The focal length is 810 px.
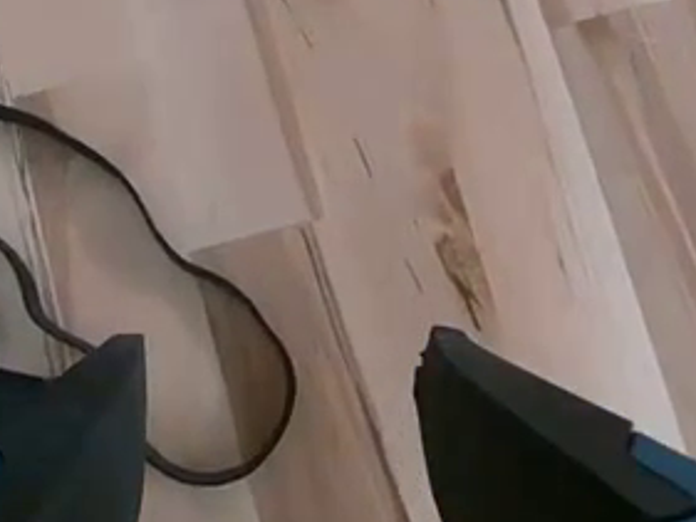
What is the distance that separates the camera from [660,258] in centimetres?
27.3

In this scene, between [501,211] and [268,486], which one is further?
[501,211]

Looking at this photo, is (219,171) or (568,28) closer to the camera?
(219,171)

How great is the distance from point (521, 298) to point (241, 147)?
0.328ft

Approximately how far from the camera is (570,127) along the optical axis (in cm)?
27.3

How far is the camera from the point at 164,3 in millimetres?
257

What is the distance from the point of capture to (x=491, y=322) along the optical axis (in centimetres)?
26.2

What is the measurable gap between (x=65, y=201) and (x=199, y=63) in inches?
2.47

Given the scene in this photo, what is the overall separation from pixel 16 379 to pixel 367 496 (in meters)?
0.11

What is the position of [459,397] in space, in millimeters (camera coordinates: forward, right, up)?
(93, 12, -15)

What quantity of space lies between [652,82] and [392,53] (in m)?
0.09

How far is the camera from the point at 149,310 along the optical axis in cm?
24.6

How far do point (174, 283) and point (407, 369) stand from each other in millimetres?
77

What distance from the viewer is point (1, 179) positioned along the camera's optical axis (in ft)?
0.80

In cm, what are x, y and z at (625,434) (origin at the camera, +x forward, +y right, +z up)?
(8.1, 2.5, -1.6)

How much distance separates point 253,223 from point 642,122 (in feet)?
0.43

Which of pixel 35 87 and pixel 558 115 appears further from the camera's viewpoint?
pixel 558 115

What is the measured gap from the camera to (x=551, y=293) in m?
0.27

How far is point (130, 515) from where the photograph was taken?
0.292ft

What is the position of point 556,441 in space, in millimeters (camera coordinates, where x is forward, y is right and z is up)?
(76, 18, -16)

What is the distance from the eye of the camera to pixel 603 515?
6.8 cm
